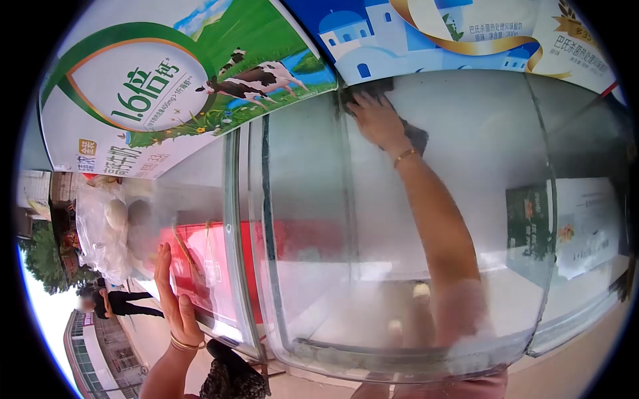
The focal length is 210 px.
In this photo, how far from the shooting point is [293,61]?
3.72 inches

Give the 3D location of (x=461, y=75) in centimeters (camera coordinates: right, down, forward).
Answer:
(31.4, -31.8, 34.0)

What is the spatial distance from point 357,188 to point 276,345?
33.9 cm

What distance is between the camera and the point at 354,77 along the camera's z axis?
12.3 cm

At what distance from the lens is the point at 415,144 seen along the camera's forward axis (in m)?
0.38

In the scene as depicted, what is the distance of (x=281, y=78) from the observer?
0.355 feet

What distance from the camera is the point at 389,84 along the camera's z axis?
1.309 feet

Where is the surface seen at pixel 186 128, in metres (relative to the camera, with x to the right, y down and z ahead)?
(-0.128, -0.071, 0.139)

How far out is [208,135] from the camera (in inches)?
6.63

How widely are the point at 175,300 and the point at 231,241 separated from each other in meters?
0.14

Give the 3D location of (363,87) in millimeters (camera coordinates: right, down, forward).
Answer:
(78, -286, 422)

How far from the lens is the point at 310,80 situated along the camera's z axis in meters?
0.12

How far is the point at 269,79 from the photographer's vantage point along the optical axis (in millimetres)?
108

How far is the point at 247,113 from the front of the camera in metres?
0.15
